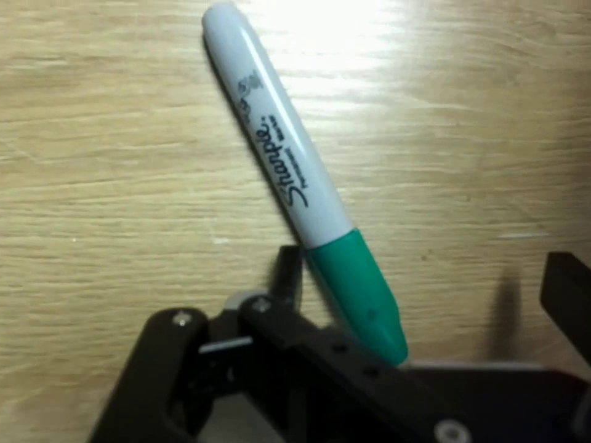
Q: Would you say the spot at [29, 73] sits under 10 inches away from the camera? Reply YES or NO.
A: YES
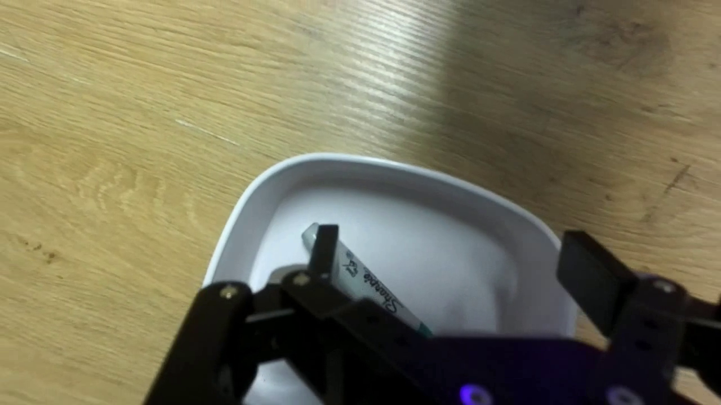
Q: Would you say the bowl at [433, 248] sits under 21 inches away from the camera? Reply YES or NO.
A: YES
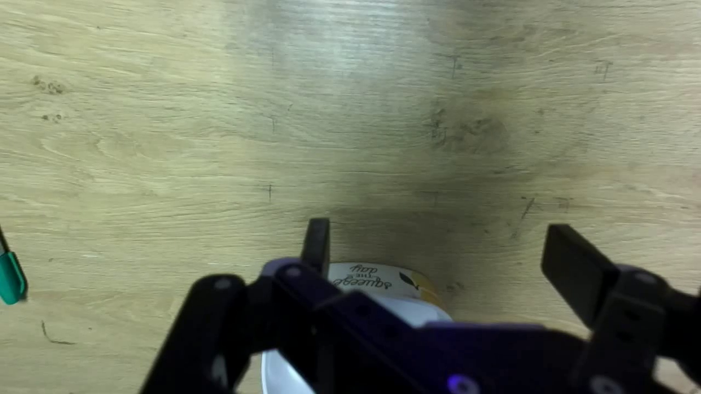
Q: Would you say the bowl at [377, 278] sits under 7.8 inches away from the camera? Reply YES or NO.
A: NO
